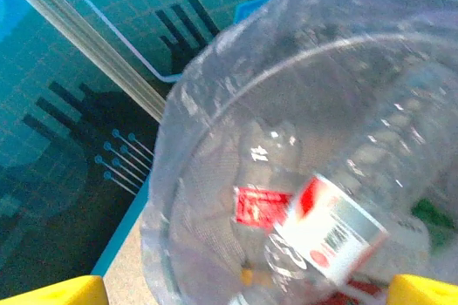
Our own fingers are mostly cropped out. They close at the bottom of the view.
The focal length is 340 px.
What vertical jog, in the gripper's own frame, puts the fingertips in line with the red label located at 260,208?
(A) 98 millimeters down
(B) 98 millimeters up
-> A
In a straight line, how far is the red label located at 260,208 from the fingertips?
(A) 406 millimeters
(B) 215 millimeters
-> B
